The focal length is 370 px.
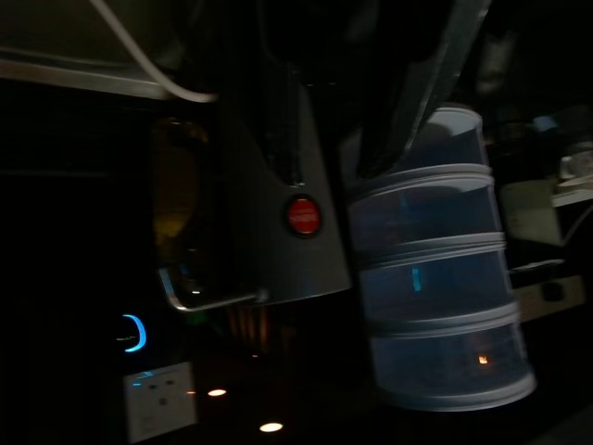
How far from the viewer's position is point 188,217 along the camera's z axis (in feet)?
1.634

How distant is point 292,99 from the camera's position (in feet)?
0.238

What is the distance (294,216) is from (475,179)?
30.3cm

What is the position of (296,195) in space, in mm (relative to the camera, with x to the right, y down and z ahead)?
(-1, -36, 393)

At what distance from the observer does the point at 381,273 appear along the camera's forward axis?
54.3 cm

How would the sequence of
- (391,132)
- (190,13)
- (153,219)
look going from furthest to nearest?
(153,219) > (190,13) > (391,132)

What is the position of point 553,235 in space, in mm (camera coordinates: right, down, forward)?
(521, 14, 741)

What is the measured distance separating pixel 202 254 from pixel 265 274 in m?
0.142

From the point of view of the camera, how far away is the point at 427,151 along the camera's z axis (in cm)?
54.3

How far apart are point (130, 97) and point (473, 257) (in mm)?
511

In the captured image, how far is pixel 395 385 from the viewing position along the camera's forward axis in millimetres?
537

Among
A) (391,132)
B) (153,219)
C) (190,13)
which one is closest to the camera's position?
(391,132)

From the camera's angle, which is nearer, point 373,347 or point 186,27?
point 186,27

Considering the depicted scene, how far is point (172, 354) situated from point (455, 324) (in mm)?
390

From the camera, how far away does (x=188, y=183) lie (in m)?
0.503

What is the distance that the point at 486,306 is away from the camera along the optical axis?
0.509 meters

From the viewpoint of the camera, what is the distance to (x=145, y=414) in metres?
0.482

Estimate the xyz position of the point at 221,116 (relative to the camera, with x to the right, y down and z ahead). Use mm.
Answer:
(-91, -135, 438)

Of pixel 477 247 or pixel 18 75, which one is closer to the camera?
pixel 18 75

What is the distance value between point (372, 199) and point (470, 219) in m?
0.149

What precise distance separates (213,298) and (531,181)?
72.3 cm

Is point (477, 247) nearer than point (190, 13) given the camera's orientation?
No

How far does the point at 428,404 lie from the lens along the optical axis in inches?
19.71
